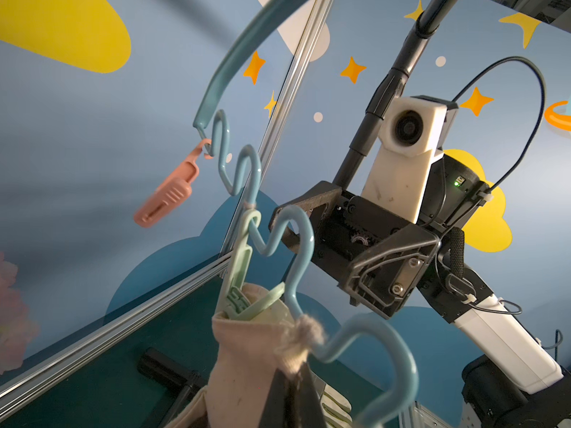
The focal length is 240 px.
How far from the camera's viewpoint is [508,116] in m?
0.57

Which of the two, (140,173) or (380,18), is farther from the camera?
(380,18)

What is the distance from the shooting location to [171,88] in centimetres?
37.1

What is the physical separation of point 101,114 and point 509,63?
0.79 metres

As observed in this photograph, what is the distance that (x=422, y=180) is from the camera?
0.592 feet

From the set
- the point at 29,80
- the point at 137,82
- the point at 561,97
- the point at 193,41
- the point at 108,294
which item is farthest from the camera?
the point at 561,97

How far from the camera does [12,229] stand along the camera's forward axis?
26.4cm

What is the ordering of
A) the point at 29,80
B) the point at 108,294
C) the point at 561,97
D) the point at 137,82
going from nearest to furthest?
the point at 29,80, the point at 137,82, the point at 108,294, the point at 561,97

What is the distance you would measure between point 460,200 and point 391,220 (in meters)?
0.09

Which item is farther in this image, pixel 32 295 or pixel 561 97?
pixel 561 97

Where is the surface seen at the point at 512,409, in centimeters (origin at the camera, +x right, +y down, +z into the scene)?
(31.9, 25.5, 31.0)

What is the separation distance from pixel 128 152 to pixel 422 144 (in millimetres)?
370

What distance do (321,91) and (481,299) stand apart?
0.60 m

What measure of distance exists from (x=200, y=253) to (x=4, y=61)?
1.906 feet

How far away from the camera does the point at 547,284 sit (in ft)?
1.94

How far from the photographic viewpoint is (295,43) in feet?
2.11

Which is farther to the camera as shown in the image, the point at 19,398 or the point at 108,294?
the point at 108,294

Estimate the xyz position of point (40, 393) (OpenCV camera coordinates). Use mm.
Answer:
(-385, 264, 365)

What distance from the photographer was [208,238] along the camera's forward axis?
74.2 cm

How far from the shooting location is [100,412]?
0.40m

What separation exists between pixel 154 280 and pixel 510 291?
92.1 centimetres

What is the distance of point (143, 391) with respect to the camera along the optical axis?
0.45m

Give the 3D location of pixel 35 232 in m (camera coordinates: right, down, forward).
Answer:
(-0.292, 0.020, 0.287)
